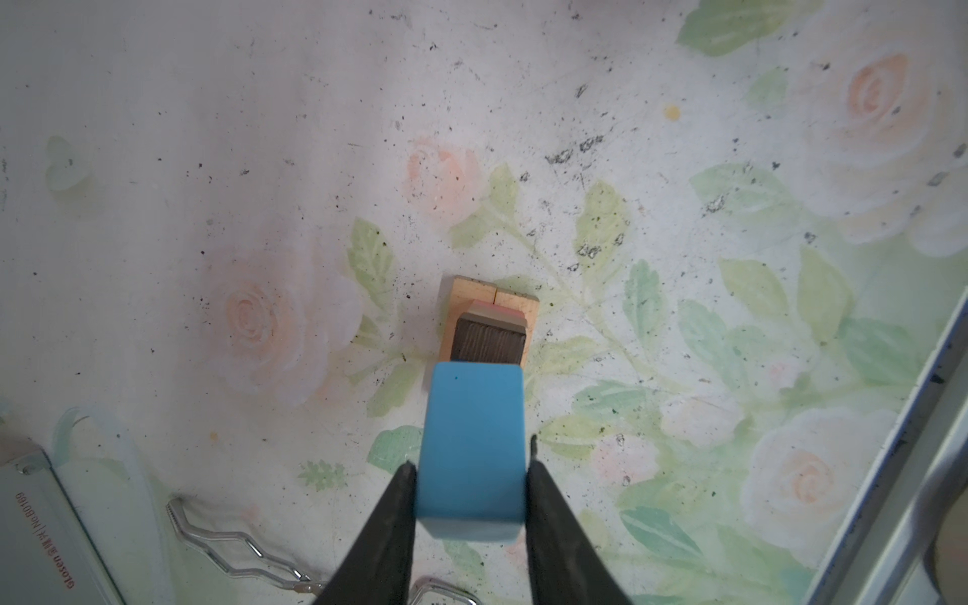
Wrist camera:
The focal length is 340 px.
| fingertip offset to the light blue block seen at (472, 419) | right by 0.0 inches; up by 0.7 inches; forward by 0.2 inches |
